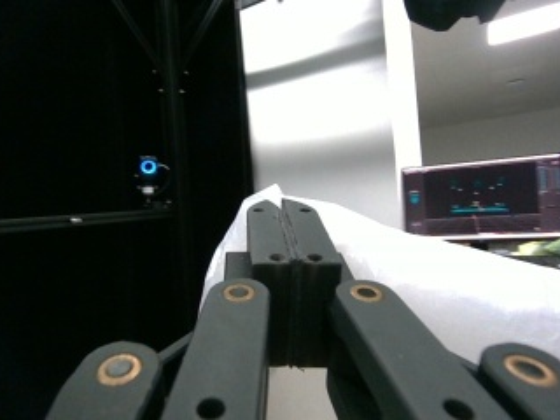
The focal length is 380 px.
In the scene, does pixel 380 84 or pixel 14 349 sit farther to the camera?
pixel 380 84

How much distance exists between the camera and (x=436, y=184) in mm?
1753

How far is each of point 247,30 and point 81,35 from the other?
3.026 feet

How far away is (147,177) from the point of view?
5.054 ft

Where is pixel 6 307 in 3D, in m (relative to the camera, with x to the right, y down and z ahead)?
(-0.817, 0.290, 1.060)

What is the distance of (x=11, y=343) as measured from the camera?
1070 mm

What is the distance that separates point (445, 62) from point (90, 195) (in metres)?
5.28

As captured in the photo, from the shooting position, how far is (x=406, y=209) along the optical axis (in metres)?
1.80

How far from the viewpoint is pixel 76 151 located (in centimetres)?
128.8

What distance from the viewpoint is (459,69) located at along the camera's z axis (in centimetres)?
542.6

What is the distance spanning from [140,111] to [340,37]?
976 mm

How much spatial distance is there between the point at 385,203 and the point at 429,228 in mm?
222

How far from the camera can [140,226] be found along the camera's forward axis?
151.7 centimetres

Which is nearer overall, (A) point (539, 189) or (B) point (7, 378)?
(B) point (7, 378)

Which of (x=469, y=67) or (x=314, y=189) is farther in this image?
(x=469, y=67)

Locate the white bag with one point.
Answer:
[438, 289]

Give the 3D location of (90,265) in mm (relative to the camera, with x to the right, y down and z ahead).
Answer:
(-681, 198, 1306)

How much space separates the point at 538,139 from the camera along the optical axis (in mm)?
6070
